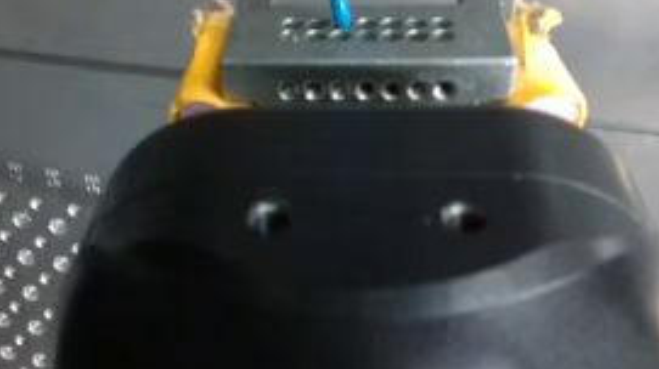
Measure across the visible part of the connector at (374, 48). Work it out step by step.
Physical size ≈ 4.7 cm
Edges: (227, 48), (509, 48)
Size in the image = 509 - 227 = 282 px
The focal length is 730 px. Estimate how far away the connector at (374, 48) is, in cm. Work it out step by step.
Depth = focal length × physical size / size in the image = 730 × 4.7 / 282 = 12.2 cm
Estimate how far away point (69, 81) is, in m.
0.312
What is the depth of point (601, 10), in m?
0.243
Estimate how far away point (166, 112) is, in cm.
30.4
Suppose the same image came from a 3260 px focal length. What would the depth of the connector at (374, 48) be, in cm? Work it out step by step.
Depth = focal length × physical size / size in the image = 3260 × 4.7 / 282 = 54.3 cm
